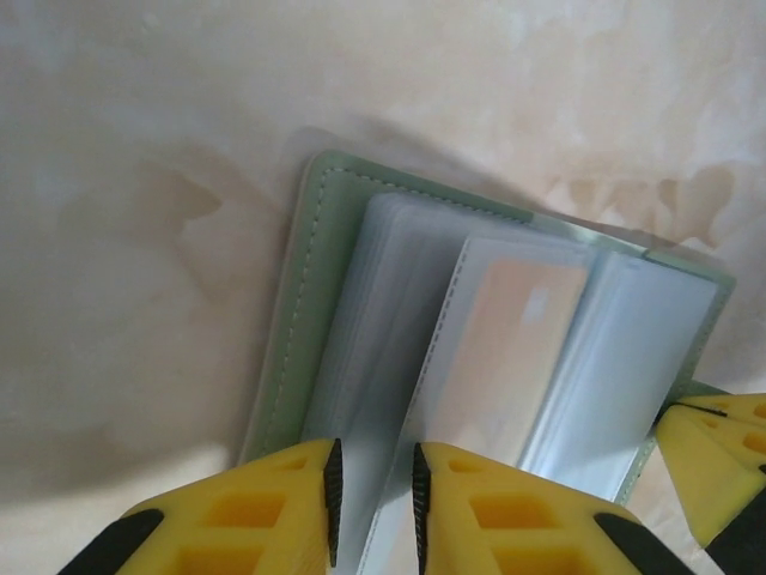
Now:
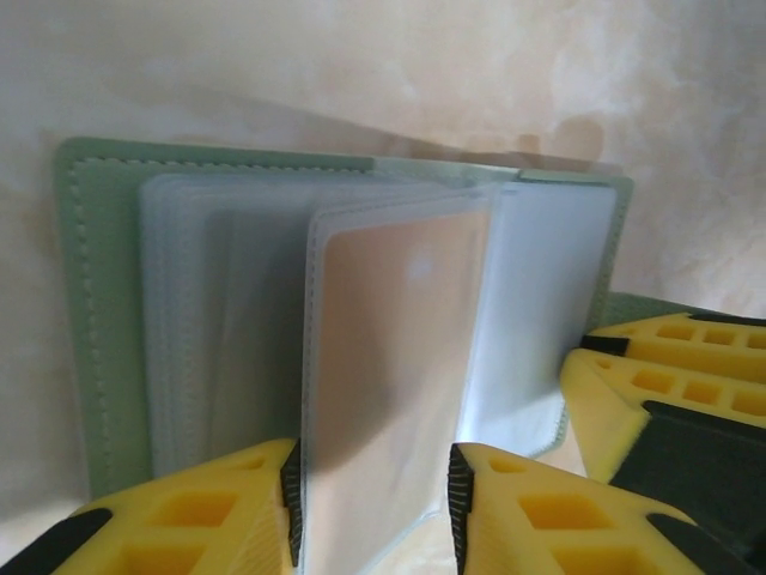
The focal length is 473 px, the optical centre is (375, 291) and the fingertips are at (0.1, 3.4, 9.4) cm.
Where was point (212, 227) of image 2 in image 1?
[408, 241]
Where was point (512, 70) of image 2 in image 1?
[665, 120]
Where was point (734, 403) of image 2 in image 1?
out of view
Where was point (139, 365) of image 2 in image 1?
[322, 348]
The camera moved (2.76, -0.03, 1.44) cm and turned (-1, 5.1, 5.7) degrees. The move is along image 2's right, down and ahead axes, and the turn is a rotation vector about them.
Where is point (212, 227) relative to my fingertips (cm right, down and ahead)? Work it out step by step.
In image 1: (408, 241)
Lens distortion: small
With the camera's turn undone = (408, 241) rotated by (1, -5.1, -5.7) degrees = (360, 232)
Disparity in x = 360 - 212 = 148 px
Pixels from centre = 360 - 375 = -15 px
Depth = (focal length · move right - pixels from centre · move ahead) / disparity = (473 · 2.76 - (-15) · 1.44) / 148 = (1305.48 - (-21.6)) / 148 = 1327.08 / 148 = 9.0 cm
Right of the camera = (x - centre x) · depth / focal length = (212 - 375) · 9.0 / 473 = -3.1 cm
Down from the camera = (y - centre y) · depth / focal length = (227 - 291) · 9.0 / 473 = -1.2 cm
From the fingertips = (right, down, depth) - fingertips = (-3.1, -1.2, 9.0) - (0.1, 3.4, 9.4) = (-3.2, -4.6, -0.4) cm
If I closed now, would that point be between the fingertips? no
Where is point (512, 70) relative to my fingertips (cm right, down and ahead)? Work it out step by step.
In image 1: (665, 120)
Lens distortion: small
With the camera's turn undone = (665, 120) rotated by (1, -5.1, -5.7) degrees = (594, 94)
Disparity in x = 594 - 512 = 82 px
Pixels from centre = 594 - 375 = 219 px
Depth = (focal length · move right - pixels from centre · move ahead) / disparity = (473 · 2.76 - 219 · 1.44) / 82 = (1305.48 - 315.36) / 82 = 990.12 / 82 = 12.1 cm
Right of the camera = (x - centre x) · depth / focal length = (512 - 375) · 12.1 / 473 = 3.5 cm
Down from the camera = (y - centre y) · depth / focal length = (70 - 291) · 12.1 / 473 = -5.7 cm
From the fingertips = (right, down, depth) - fingertips = (3.5, -5.7, 12.1) - (0.1, 3.4, 9.4) = (3.4, -9.1, 2.7) cm
If I closed now, would that point be between the fingertips? no
